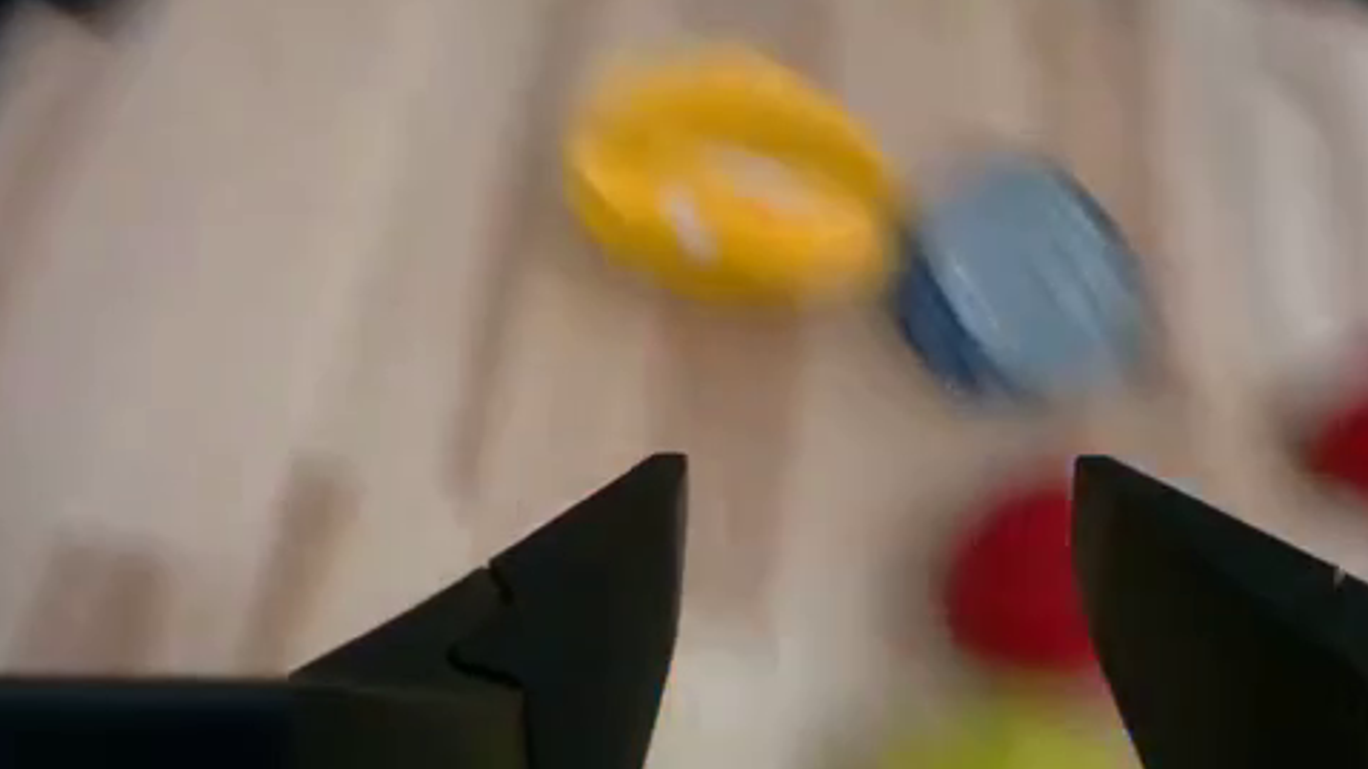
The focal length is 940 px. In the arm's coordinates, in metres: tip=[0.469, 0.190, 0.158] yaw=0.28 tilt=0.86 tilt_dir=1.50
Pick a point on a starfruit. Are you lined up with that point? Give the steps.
Starfruit: at (726, 170)
Spot straight below the gripper: (603, 643)
Offset right in the image ≈ 0.014 m
Offset up in the image ≈ 0.122 m
Image right, in the arm's axes = (cos(yaw), sin(yaw)) = (cos(0.28), sin(0.28)) = (0.961, 0.276)
Image up, in the arm's axes = (-sin(yaw), cos(yaw)) = (-0.276, 0.961)
Move = offset right × image right + offset up × image up = 0.014 × (0.961, 0.276) + 0.122 × (-0.276, 0.961) = (-0.020, 0.121) m
Target = tip + move = (0.469, 0.190) + (-0.020, 0.121) = (0.449, 0.311) m
Distance to move = √((-0.020)² + 0.121²) = 0.123 m
Lined up (within 0.02 m)? 0.123 ≥ 0.02, so no
